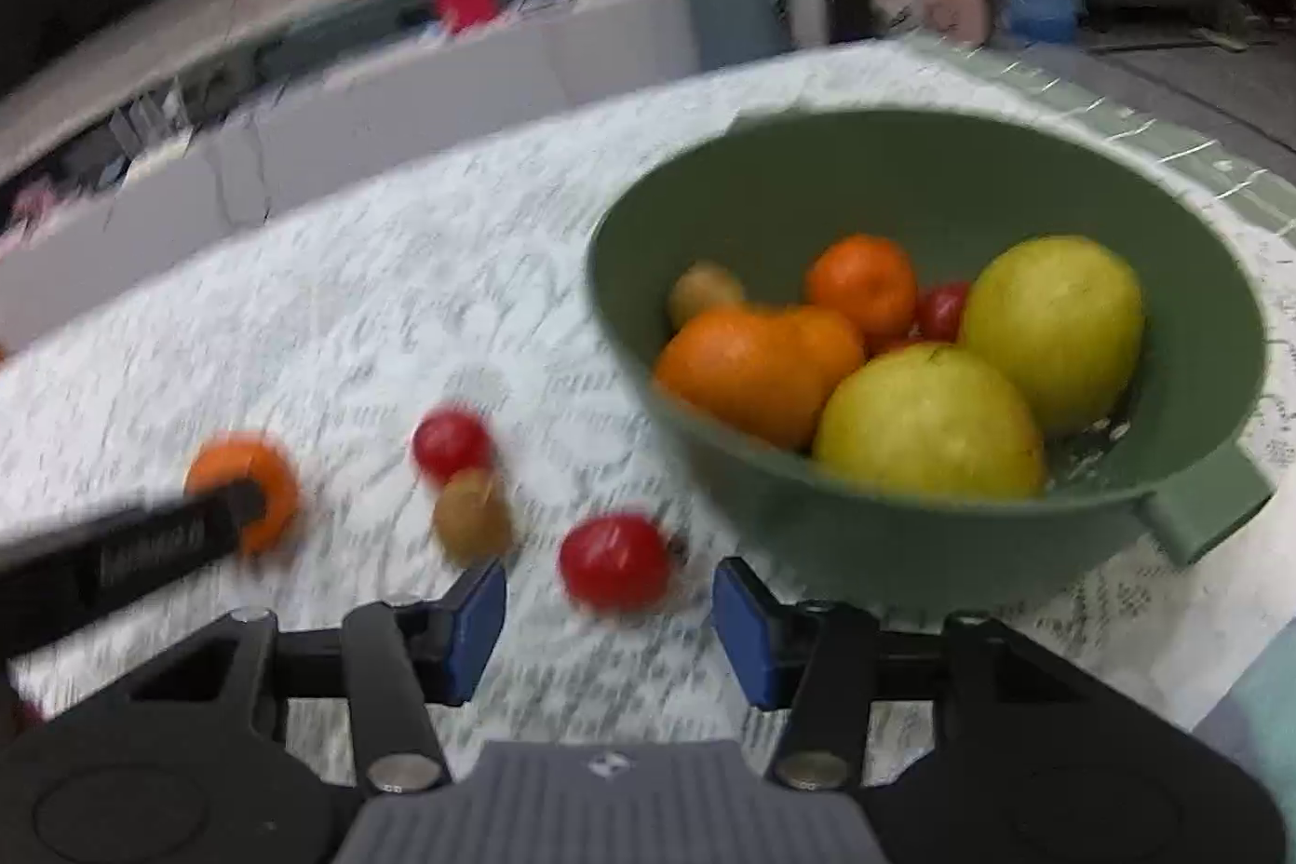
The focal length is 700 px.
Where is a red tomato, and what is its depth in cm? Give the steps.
Pixel: (613, 559)
Edges: (559, 561), (669, 561)
Size in pixels = 669 - 559 = 110 px
Physical size ~ 3.1 cm
Distance from the camera = focal length * physical size / size in pixels = 700 * 3.1 / 110 = 19.7 cm
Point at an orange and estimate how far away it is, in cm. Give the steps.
Pixel: (737, 365)
Edges: (678, 332), (822, 404)
Size in pixels = sqrt((822 - 678)**2 + (404 - 332)**2) = 161 px
Physical size ~ 4.4 cm
Distance from the camera = focal length * physical size / size in pixels = 700 * 4.4 / 161 = 19.1 cm
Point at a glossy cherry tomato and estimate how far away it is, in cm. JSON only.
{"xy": [938, 311], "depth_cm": 23.6}
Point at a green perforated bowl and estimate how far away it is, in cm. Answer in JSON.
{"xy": [959, 189], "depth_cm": 24.1}
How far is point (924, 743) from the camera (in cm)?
14.7
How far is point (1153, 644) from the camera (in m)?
0.147
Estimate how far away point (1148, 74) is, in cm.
153.2
